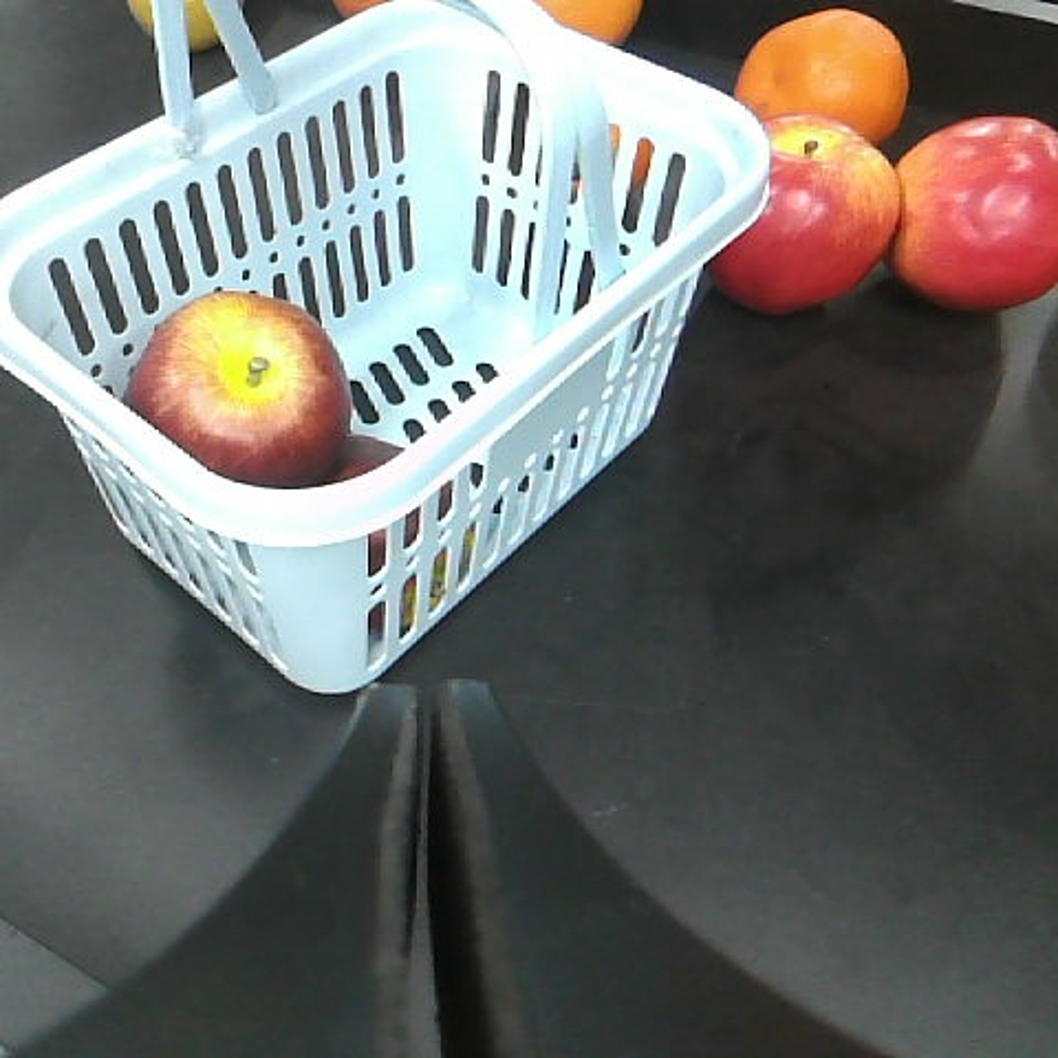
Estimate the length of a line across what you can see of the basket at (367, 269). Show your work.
Physical span: about 21.9 cm
Edge pixels: (163, 99), (604, 466)
Span in the image = sqrt((604 - 163)^2 + (466 - 99)^2) = 574 px
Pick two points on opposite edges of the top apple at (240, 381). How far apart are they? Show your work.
Physical span: about 7.2 cm
Edge pixels: (151, 337), (348, 436)
Span in the image = sqrt((348 - 151)^2 + (436 - 337)^2) = 220 px
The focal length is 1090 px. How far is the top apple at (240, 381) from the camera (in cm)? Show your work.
Distance = focal length * physical span / span in the image = 1090 * 7.2 / 220 = 35.7 cm
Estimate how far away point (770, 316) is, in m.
0.562
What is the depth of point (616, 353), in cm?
38.2
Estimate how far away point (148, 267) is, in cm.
42.3
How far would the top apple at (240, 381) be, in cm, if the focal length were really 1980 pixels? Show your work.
Distance = focal length * physical span / span in the image = 1980 * 7.2 / 220 = 64.8 cm
